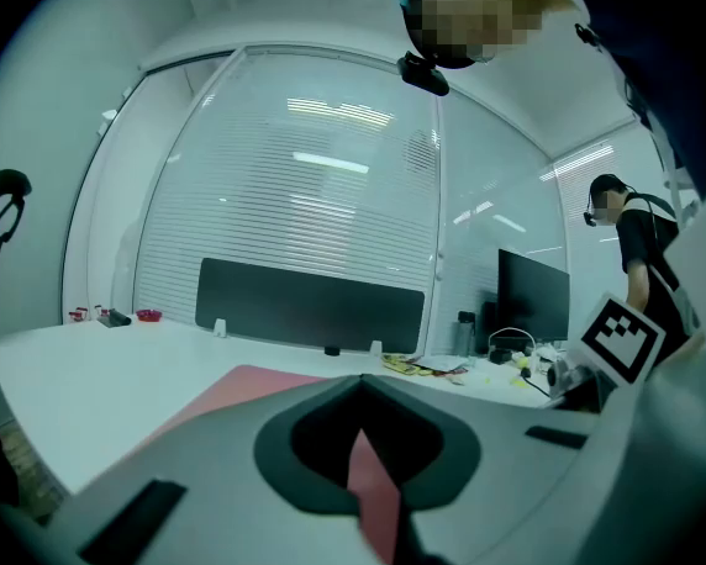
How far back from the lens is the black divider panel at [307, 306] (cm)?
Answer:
Somewhere near 59.2 cm.
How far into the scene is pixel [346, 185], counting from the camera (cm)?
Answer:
Close to 66.7 cm.
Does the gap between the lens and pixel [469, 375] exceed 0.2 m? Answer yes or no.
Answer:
Yes
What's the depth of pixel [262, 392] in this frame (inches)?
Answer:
11.8 in.
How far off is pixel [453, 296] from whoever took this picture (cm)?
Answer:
72.3 cm from the camera.
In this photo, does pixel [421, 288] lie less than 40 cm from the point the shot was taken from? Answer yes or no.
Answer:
No
